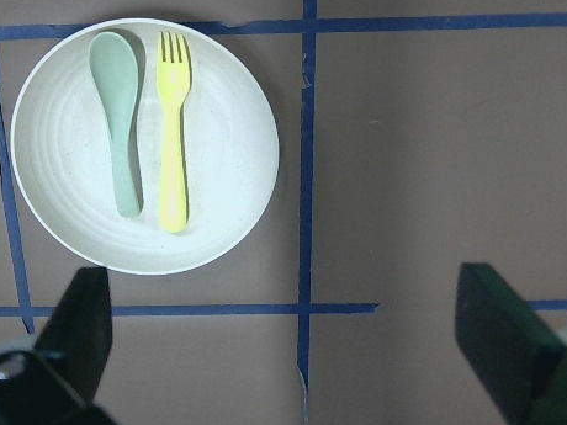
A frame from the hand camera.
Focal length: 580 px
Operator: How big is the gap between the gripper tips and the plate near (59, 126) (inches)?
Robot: 13 inches
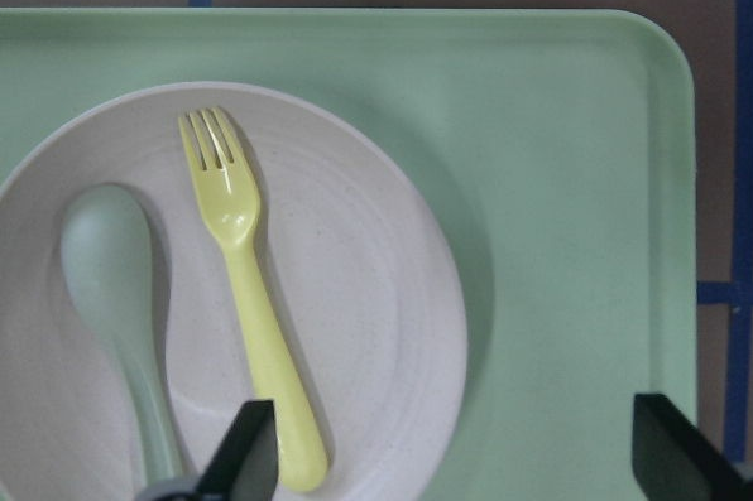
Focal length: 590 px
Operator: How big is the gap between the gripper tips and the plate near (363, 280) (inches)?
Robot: 4 inches
